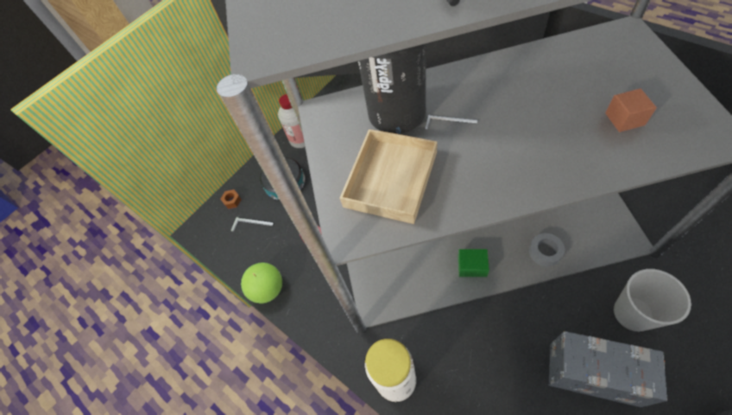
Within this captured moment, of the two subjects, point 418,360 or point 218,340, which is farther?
point 218,340

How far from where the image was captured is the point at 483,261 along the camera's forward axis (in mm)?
686

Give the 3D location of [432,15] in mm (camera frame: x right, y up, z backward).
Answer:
(39, 113, -247)

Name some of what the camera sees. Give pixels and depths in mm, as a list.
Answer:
- tray (389, 175): 510 mm
- box (608, 369): 547 mm
- block (473, 263): 686 mm
- cup (652, 301): 640 mm

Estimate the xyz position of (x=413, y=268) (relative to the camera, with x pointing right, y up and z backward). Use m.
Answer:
(0.083, -0.105, -0.729)

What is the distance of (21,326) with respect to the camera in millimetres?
1507

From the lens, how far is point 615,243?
706 millimetres

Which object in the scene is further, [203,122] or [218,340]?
[218,340]

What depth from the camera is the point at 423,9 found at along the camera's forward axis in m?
0.25

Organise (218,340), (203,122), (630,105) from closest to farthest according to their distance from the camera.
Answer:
(630,105) < (203,122) < (218,340)

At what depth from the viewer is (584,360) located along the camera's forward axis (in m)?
0.56

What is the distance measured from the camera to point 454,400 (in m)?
0.62

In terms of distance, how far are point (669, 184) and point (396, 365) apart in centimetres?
60.5

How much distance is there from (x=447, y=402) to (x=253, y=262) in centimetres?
41.1

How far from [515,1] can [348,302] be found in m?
0.41

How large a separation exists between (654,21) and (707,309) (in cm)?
174.7

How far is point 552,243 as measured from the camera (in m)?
0.71

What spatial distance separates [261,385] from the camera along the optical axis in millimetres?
1297
